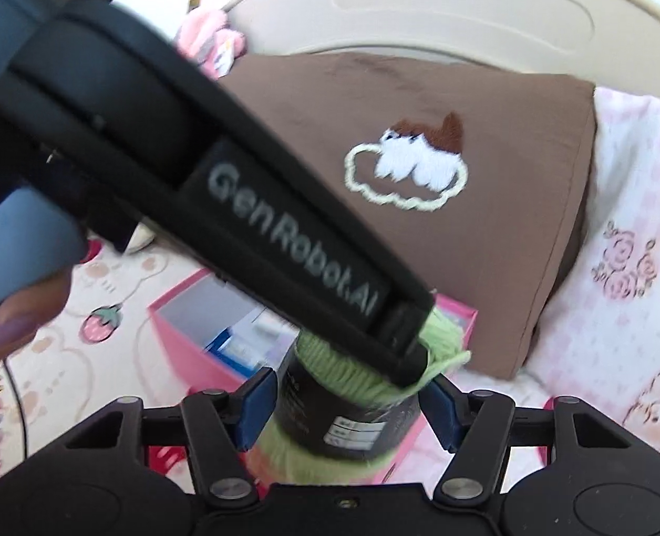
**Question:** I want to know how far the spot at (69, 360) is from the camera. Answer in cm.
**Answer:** 42.8 centimetres.

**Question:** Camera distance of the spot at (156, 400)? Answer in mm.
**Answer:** 402 millimetres.

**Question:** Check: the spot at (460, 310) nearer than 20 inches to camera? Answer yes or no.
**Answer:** Yes.

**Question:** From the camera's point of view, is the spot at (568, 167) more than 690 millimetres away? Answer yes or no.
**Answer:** No.

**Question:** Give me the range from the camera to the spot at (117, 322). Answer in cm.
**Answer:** 49.8 centimetres.

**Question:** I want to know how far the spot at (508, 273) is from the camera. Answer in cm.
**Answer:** 38.5 centimetres.

